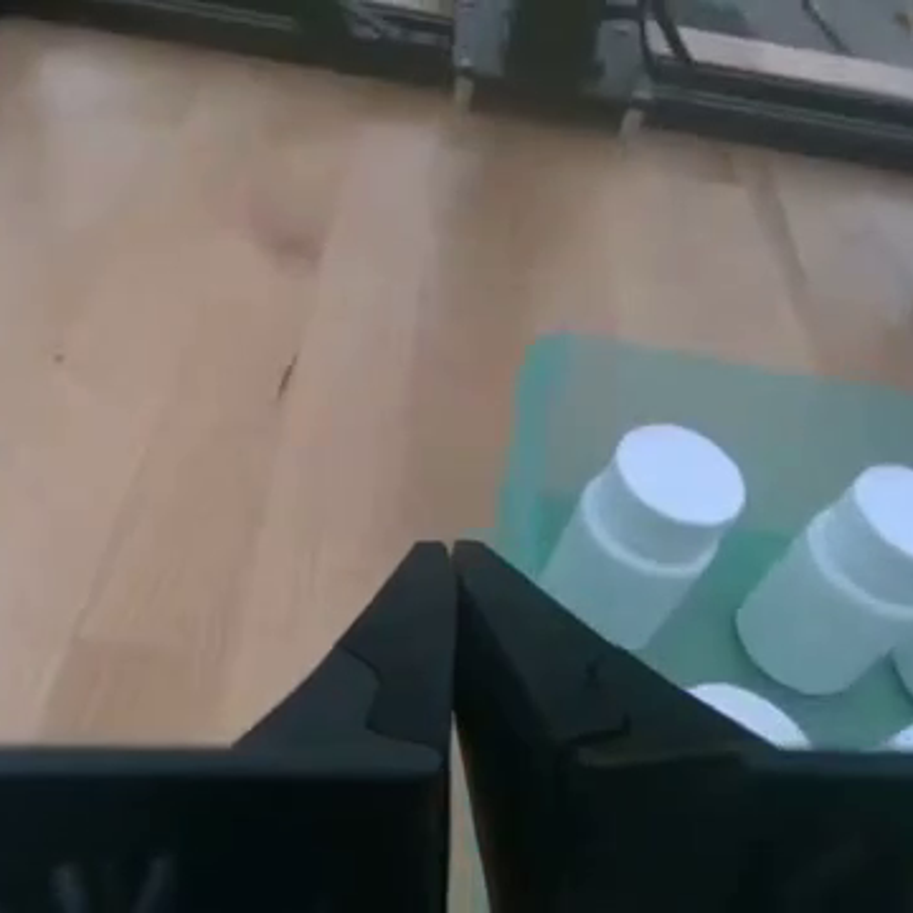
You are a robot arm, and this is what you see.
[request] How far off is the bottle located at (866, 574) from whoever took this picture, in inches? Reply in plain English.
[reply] The bottle located at (866, 574) has a depth from the camera of 8.9 inches.
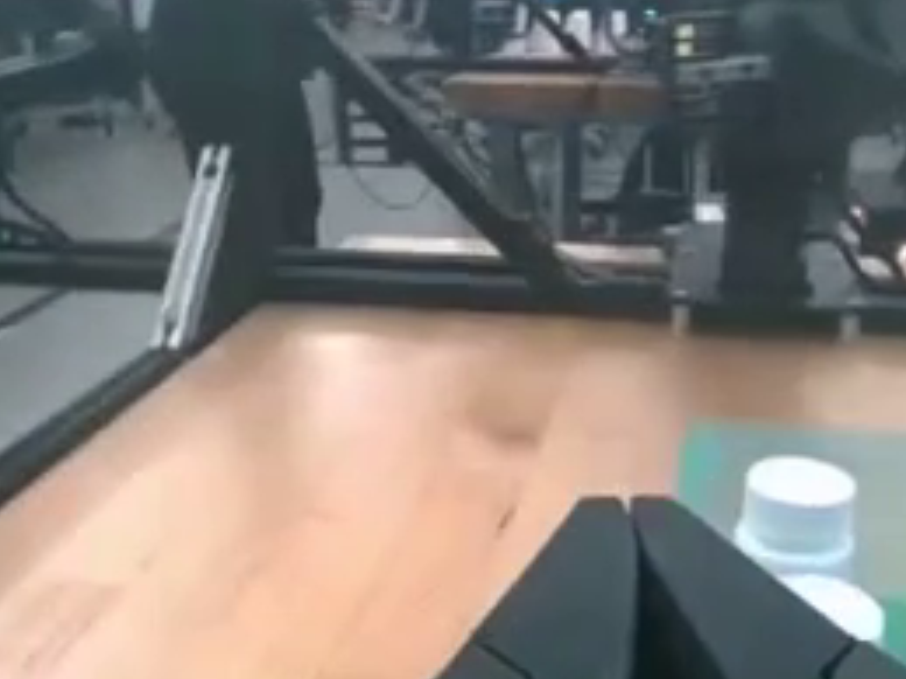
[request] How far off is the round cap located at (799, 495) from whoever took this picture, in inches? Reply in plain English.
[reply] The round cap located at (799, 495) has a depth from the camera of 14.7 inches.
